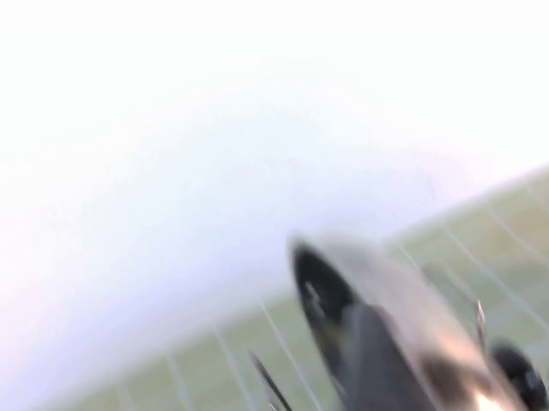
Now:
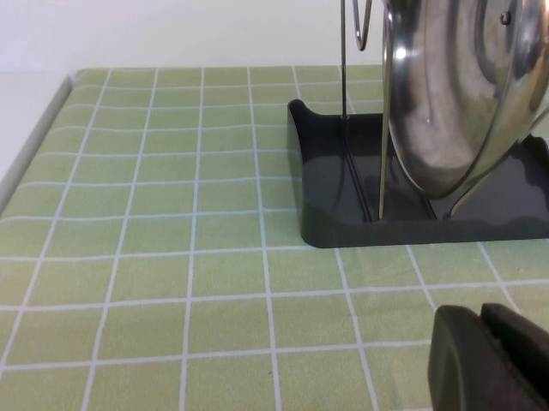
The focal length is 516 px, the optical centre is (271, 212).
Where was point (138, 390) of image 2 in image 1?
out of view
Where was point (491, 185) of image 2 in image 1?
out of view
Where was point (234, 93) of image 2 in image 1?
[153, 380]
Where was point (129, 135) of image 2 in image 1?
out of view
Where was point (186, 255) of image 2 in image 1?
out of view
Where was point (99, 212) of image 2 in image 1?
out of view
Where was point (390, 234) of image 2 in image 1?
out of view
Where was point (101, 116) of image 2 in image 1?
out of view
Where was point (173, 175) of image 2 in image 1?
out of view
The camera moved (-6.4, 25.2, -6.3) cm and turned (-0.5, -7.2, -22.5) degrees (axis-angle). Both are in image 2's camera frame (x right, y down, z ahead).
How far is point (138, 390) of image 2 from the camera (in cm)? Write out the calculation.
Match in image 1: out of view, so can't triangulate
Depth by eye ≈ 28.9 cm
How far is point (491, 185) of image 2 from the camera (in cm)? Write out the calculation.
Match in image 1: out of view, so can't triangulate
Depth by eye ≈ 45.0 cm
